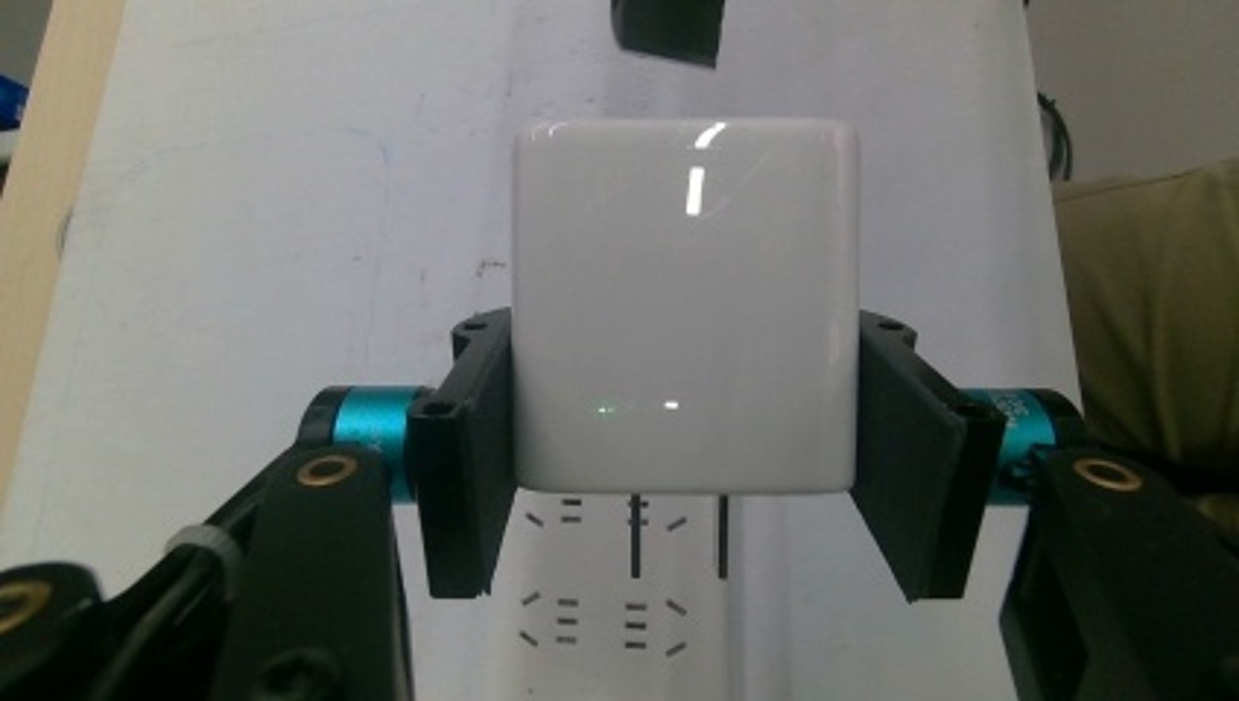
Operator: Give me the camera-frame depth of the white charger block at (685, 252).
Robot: 0.086 metres
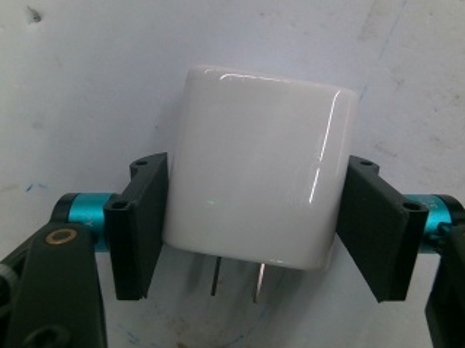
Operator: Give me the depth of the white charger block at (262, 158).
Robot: 0.077 metres
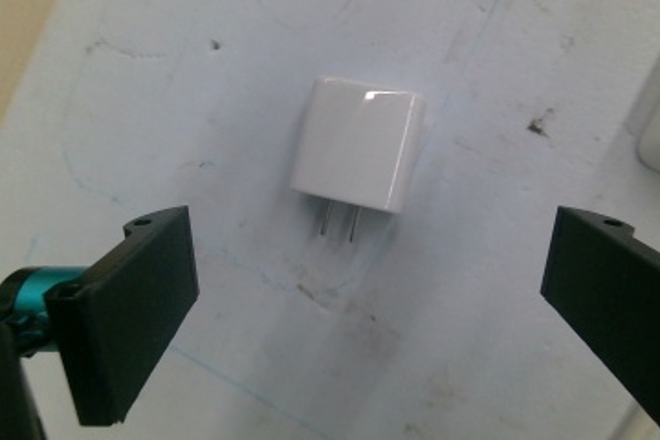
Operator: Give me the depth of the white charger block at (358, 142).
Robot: 0.163 metres
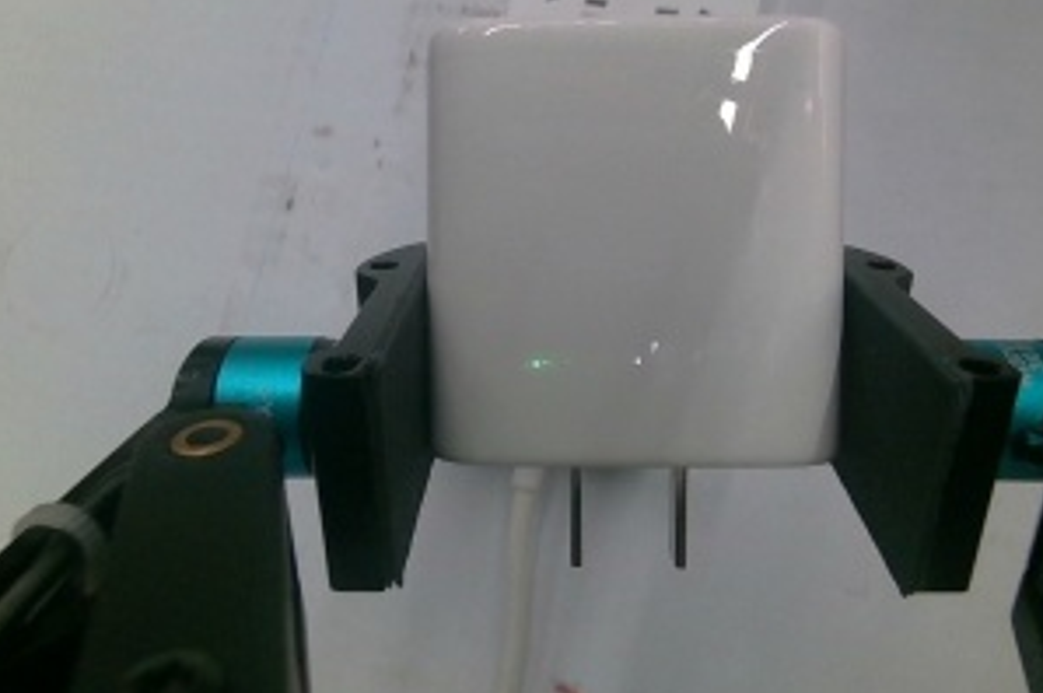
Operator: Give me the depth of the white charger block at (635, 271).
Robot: 0.088 metres
